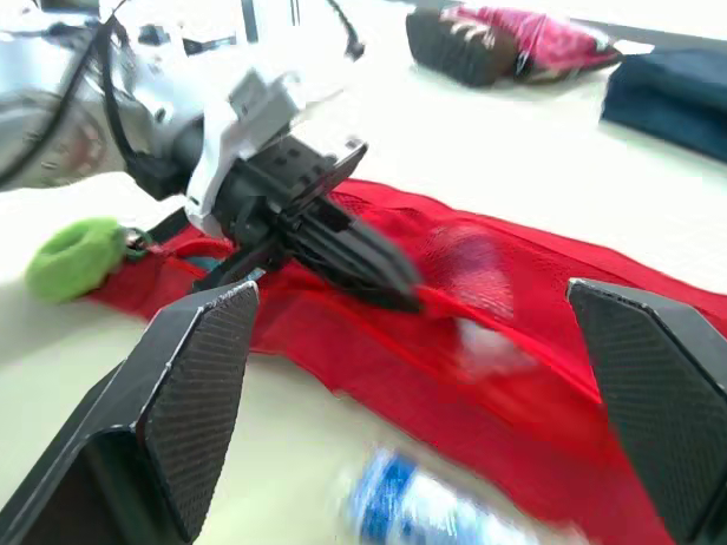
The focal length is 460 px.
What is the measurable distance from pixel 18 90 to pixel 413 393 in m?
0.23

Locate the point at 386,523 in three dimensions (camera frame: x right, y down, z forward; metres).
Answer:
(0.008, 0.091, 0.164)

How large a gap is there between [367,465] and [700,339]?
151mm

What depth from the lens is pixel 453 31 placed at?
53.6cm

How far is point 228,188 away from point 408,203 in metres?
0.14

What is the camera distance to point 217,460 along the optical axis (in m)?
0.08

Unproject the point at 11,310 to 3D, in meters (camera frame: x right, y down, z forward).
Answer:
(-0.211, 0.023, 0.270)

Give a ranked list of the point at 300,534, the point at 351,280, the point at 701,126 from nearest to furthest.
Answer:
the point at 300,534, the point at 351,280, the point at 701,126

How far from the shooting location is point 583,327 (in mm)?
98

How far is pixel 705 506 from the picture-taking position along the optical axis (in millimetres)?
63

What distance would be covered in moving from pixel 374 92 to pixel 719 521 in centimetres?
54.5

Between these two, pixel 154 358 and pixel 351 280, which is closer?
pixel 154 358

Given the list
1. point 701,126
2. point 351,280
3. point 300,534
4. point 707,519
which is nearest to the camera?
point 707,519

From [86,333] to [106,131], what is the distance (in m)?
0.11

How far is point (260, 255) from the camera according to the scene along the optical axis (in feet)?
0.75

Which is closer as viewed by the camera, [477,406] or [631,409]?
[631,409]

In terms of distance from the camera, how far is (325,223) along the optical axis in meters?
0.23

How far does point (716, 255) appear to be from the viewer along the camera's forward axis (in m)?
0.29

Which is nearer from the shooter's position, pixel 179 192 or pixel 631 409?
pixel 631 409

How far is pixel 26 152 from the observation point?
0.22 metres

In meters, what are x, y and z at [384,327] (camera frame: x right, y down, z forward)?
(0.010, 0.027, 0.228)

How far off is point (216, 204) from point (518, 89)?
0.45 meters

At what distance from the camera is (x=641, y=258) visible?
0.950 ft
